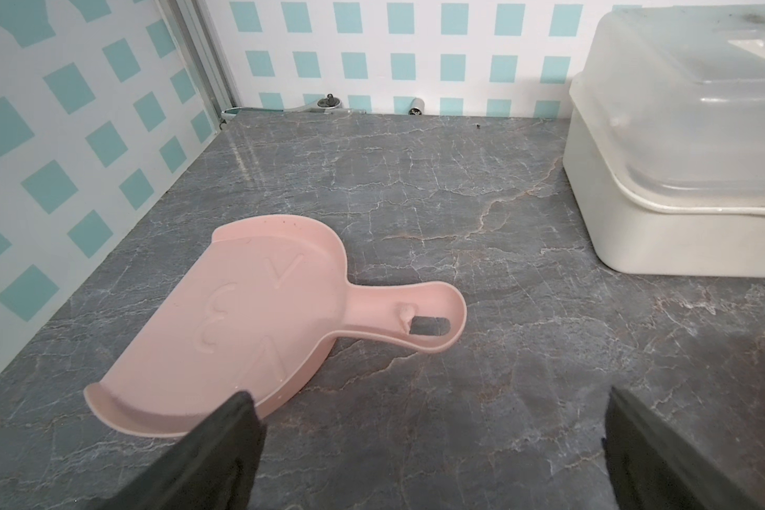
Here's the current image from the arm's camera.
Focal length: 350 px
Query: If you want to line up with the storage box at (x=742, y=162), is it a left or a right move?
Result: right
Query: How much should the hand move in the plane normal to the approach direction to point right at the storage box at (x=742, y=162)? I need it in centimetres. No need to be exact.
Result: 17 cm to the right, then 3 cm up
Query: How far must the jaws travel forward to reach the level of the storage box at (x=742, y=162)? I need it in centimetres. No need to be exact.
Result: about 11 cm
